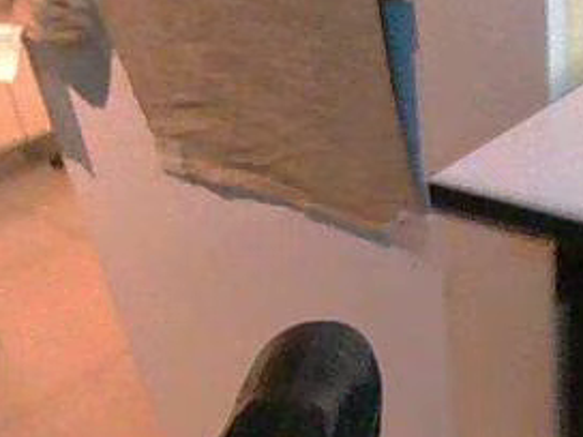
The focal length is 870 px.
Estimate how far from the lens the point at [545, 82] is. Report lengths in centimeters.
43.5
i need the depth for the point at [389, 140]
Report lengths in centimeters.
54.9
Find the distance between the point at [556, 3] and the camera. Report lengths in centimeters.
42.1
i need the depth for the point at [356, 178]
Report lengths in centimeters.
59.3
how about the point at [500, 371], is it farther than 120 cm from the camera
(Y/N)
N
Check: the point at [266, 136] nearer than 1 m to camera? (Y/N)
Y
